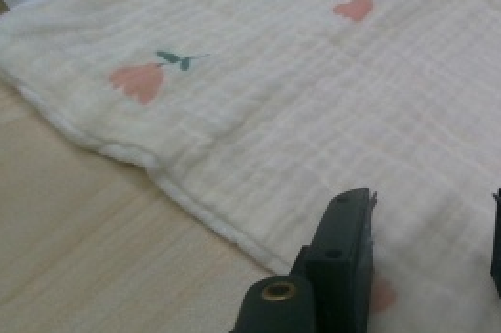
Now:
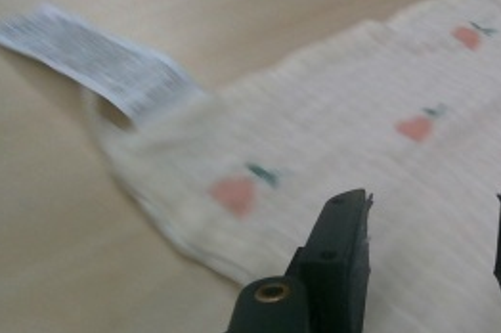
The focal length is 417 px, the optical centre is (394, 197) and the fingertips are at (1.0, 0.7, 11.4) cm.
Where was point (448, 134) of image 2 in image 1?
[394, 15]
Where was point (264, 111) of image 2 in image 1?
out of view
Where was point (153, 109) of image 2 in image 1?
out of view
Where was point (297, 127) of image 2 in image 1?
[216, 11]
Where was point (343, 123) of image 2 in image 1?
[271, 7]
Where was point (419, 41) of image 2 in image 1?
out of view
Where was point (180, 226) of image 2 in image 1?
[71, 113]
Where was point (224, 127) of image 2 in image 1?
[127, 12]
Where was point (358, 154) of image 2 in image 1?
[288, 36]
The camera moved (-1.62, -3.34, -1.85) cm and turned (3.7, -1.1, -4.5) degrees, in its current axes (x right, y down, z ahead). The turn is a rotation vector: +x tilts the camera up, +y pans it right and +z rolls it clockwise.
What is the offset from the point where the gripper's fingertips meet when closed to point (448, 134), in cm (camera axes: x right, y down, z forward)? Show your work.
Same point in image 1: (394, 15)
Lens distortion: small
With the camera's turn undone = (394, 15) rotated by (-3.7, 1.1, 4.5) degrees = (415, 47)
Shift in y = 47 - 134 = -87 px
Pixels from centre = 47 - 197 = -150 px
Depth = (focal length × move down - pixels from centre × move ahead) / shift = (417 × (-3.34) - (-150) × (-1.85)) / (-87) = (-1392.78 - 277.5) / (-87) = -1670.28 / (-87) = 19.2 cm
Right of the camera = (x - centre x) × depth / focal length = (448 - 394) × 19.2 / 417 = 2.5 cm
Down from the camera = (y - centre y) × depth / focal length = (134 - 197) × 19.2 / 417 = -2.9 cm
Offset = (right, down, depth) - fingertips = (2.5, -2.9, 19.2) - (1.0, 0.7, 11.4) = (1.5, -3.6, 7.8) cm
If I closed now, would that point be between the fingertips? no
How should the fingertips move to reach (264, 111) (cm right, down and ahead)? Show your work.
Same point in image 1: out of view, so can't triangulate
Depth by eye ≈ 17.5 cm
Right of the camera = (x - centre x) × depth / focal length = (264 - 394) × 17.5 / 417 = -5.5 cm
Down from the camera = (y - centre y) × depth / focal length = (111 - 197) × 17.5 / 417 = -3.6 cm
Offset = (right, down, depth) - fingertips = (-5.5, -3.6, 17.5) - (1.0, 0.7, 11.4) = (-6.5, -4.3, 6.1) cm
If I closed now, would that point be between the fingertips? no
